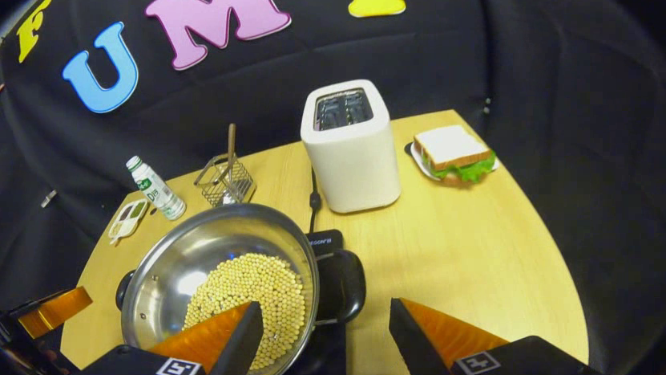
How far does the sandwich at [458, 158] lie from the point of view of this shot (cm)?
Roughly 35.7 cm from the viewpoint.
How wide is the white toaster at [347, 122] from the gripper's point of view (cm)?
Looks like 11.6 cm.
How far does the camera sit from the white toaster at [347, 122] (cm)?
Maybe 34.0 cm.
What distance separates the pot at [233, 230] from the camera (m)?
0.293 m from the camera.
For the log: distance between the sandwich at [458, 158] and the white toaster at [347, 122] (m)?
Estimated: 0.184 m.
